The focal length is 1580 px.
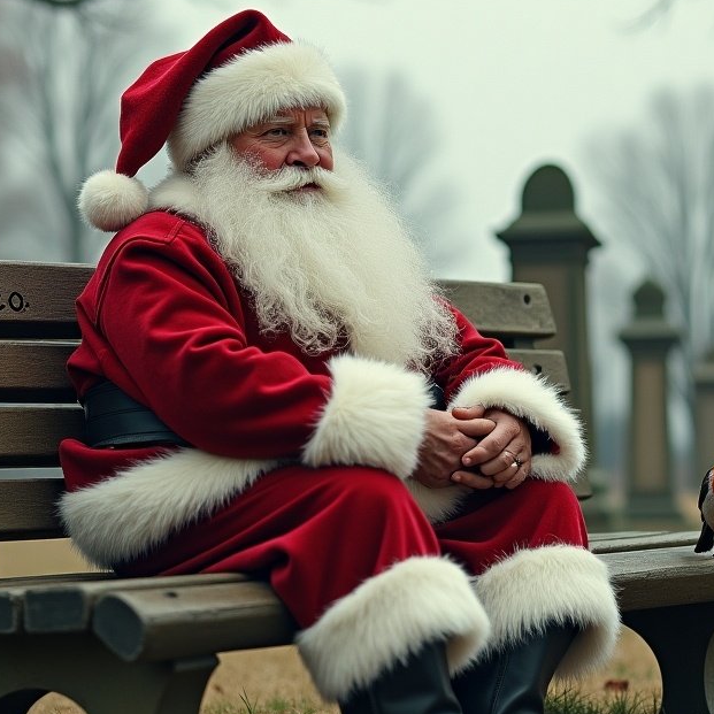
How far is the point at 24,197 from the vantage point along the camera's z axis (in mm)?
52694

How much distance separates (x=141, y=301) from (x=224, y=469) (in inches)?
16.7

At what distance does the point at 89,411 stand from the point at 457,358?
1.04 meters

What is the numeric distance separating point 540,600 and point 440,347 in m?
0.94

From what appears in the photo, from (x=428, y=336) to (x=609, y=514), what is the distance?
25.3 feet

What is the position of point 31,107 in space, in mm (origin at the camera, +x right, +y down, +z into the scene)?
(-9182, -7045, 44850)

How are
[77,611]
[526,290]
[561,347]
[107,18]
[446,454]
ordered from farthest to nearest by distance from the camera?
1. [107,18]
2. [561,347]
3. [526,290]
4. [446,454]
5. [77,611]

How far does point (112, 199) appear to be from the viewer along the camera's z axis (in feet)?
12.8

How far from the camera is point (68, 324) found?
409cm

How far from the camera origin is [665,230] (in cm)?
5149

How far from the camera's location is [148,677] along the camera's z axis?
10.3ft

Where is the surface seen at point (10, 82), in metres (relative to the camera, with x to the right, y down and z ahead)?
(-8.93, -7.09, 41.00)

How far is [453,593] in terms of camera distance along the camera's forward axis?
3173 mm

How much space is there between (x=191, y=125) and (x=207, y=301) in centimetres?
72

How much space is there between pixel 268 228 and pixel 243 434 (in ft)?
2.19

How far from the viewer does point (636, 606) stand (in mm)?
3971

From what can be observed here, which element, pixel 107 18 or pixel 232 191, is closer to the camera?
pixel 232 191

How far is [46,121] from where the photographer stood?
44.7 meters

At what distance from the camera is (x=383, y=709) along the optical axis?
3.17m

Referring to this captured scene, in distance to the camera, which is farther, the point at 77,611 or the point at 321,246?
the point at 321,246

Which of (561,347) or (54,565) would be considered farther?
(54,565)

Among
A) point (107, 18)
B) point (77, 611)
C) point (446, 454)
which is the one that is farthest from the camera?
point (107, 18)

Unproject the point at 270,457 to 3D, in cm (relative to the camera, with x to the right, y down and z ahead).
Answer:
(-19, 22, 344)
